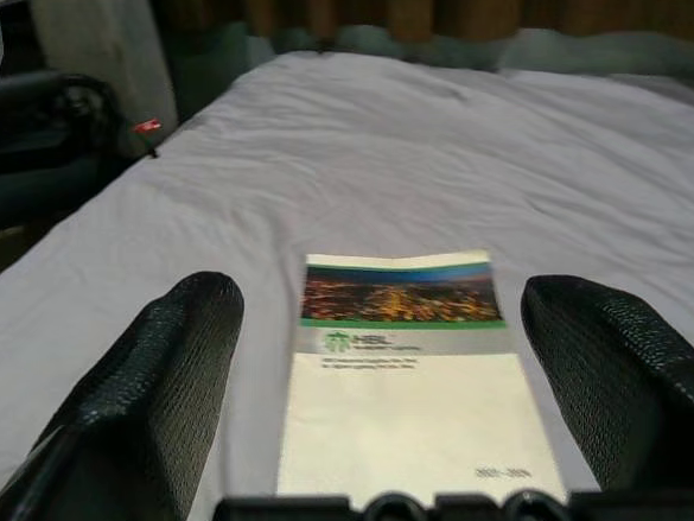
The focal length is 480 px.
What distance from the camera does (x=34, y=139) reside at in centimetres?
92.6

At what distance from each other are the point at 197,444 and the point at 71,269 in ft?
1.77

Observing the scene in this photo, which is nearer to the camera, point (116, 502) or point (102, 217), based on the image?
point (116, 502)

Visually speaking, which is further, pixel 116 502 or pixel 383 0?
pixel 383 0

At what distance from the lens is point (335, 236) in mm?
566

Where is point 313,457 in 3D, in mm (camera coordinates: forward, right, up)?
(355, -24, -145)

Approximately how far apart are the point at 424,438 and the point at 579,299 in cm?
31.3

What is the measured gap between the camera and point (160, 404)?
0.207 ft

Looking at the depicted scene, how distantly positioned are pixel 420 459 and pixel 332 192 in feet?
1.26

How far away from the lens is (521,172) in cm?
67.0

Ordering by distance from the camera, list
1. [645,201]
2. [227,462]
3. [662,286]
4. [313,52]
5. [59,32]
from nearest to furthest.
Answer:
[227,462] < [662,286] < [645,201] < [59,32] < [313,52]

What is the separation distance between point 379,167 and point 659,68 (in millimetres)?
633

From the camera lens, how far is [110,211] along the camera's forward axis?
24.85 inches

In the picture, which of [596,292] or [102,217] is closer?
[596,292]

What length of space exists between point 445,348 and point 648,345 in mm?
372

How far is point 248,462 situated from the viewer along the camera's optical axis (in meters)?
0.35

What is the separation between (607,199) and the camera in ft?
2.00

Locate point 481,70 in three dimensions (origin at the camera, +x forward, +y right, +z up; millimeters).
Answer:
(973, 274, 387)

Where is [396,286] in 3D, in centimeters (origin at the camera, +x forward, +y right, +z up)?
(49.6, 5.1, -2.7)

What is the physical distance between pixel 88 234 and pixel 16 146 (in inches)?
18.85

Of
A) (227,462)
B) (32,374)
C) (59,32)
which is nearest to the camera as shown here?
(227,462)

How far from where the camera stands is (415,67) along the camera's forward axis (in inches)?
37.62

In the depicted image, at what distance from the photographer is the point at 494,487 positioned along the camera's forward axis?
333 millimetres
